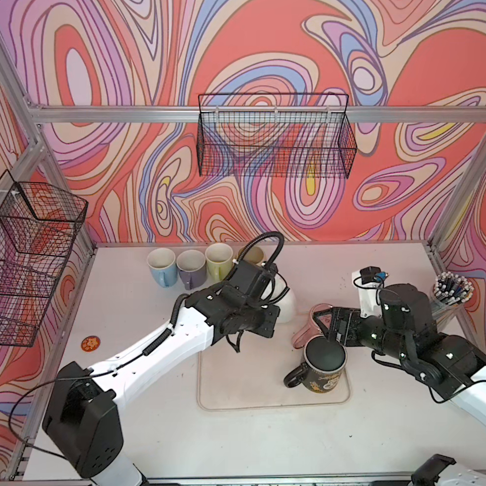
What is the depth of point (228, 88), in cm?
88.9
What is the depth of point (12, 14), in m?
0.758
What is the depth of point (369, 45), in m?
0.826
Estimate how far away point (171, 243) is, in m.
1.234
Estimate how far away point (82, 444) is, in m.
0.430
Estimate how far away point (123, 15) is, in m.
0.776
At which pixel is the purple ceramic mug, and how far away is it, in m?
(192, 269), 1.060 m
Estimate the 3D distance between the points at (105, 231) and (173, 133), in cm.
44.6
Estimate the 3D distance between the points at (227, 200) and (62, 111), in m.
0.498
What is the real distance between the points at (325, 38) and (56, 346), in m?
1.058
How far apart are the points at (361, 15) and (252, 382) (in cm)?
87.5
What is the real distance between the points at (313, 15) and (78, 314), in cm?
96.8
